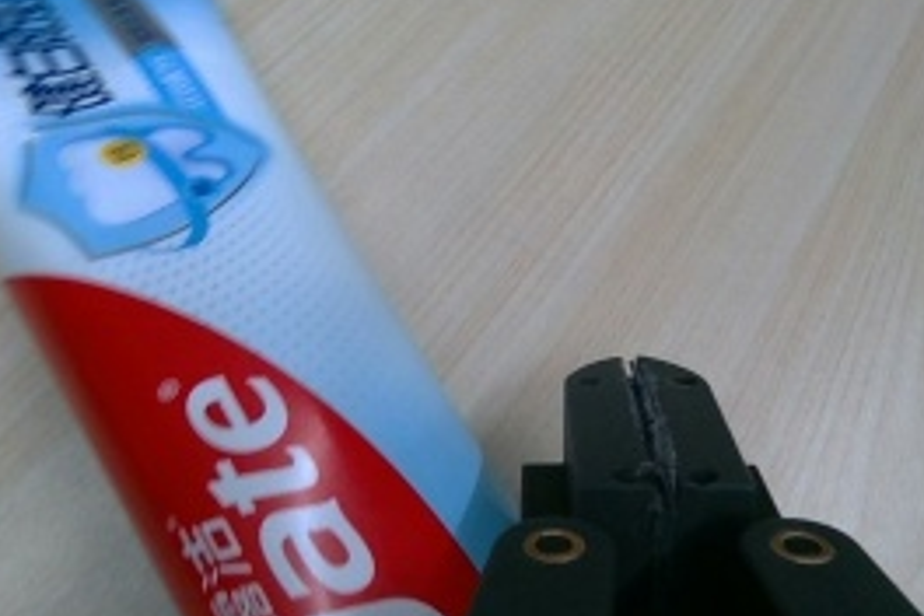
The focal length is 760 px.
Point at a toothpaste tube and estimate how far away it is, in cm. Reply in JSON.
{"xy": [288, 449], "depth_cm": 10.2}
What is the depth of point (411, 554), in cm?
9.0
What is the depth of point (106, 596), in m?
0.103
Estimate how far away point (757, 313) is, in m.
0.144
